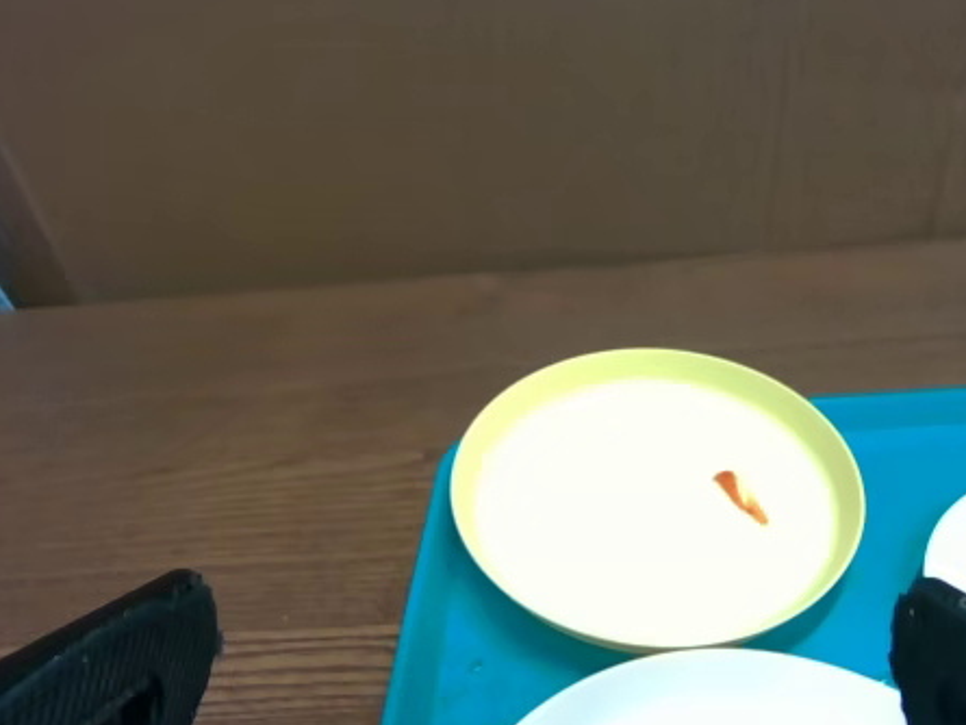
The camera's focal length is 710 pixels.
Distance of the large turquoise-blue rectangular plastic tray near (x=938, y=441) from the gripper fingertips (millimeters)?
342
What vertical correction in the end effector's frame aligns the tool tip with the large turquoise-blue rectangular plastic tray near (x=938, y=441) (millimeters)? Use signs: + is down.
129
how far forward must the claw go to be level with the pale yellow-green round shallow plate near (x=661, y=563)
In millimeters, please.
166
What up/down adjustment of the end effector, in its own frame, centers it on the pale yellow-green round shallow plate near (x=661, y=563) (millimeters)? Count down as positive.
142
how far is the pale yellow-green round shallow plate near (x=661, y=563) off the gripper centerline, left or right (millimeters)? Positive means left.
-47
